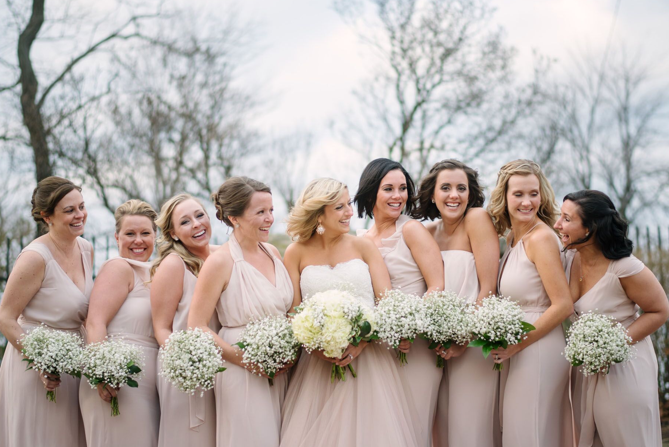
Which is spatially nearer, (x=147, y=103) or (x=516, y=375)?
(x=516, y=375)

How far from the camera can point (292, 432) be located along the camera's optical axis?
512 centimetres

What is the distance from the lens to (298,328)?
4888 millimetres

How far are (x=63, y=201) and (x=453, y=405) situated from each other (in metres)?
4.17

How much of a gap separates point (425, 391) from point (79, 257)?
12.1ft

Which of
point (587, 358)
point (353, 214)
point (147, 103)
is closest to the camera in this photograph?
point (587, 358)

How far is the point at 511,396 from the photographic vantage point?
5.37 metres

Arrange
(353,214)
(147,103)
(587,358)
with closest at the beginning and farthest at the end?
(587,358) < (353,214) < (147,103)

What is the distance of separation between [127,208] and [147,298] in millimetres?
1081

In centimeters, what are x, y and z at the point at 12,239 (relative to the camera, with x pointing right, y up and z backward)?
(-550, -27, -1010)

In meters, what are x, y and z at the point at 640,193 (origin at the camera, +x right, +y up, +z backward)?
(11.77, 1.15, -22.75)

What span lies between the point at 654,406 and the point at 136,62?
1443 cm

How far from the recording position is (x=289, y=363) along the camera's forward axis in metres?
5.21

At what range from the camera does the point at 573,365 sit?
5071mm

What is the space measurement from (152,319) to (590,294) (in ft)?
13.5

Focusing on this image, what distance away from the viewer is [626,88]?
2343cm

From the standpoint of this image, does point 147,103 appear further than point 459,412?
Yes

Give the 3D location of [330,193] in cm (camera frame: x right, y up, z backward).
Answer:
(-4, 28, -561)

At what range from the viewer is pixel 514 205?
5.68 m

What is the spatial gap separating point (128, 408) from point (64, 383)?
0.74m

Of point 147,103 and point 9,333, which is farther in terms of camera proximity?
point 147,103

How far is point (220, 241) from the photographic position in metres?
12.5

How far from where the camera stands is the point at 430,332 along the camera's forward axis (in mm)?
5074
